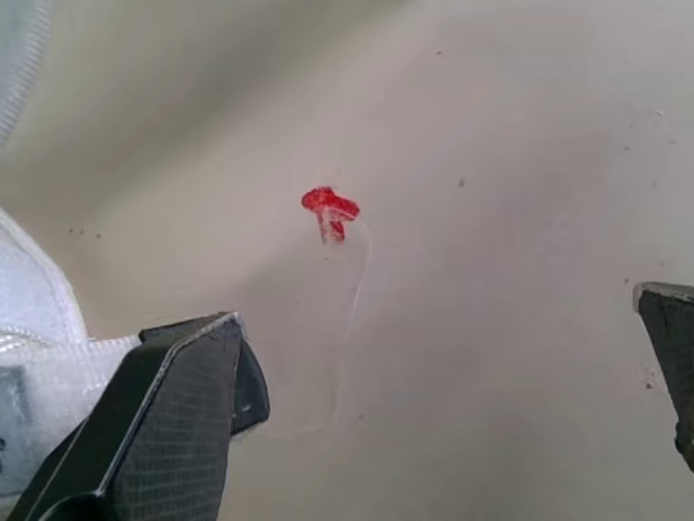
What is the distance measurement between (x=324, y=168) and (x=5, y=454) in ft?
0.290

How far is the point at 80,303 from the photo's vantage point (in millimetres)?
132

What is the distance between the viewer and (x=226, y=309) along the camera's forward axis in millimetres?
137

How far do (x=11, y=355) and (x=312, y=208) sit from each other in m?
0.069

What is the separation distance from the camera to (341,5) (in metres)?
0.162

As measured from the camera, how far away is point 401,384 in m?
0.125

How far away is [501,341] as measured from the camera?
124mm

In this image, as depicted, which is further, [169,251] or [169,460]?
[169,251]

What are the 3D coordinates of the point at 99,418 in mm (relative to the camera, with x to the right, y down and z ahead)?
(-27, 18, 68)

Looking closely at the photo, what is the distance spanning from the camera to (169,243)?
0.473 ft

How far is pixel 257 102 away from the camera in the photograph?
155 millimetres

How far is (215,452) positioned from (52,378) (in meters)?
0.031

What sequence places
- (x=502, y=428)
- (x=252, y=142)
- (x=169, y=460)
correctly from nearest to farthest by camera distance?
1. (x=169, y=460)
2. (x=502, y=428)
3. (x=252, y=142)

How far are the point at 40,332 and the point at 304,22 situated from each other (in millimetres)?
103

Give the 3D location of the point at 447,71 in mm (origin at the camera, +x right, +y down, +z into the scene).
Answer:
(25, -48, 150)

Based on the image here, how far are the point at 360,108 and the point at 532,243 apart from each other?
54mm

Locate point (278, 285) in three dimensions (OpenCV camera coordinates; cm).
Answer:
(-1.5, 0.6, 13.8)

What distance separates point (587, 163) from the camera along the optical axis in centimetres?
13.6

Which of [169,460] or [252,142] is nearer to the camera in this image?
[169,460]

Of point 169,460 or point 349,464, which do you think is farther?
point 349,464

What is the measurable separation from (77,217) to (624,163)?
12.9 centimetres

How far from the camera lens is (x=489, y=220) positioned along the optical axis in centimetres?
13.5

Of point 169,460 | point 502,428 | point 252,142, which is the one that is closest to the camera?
point 169,460
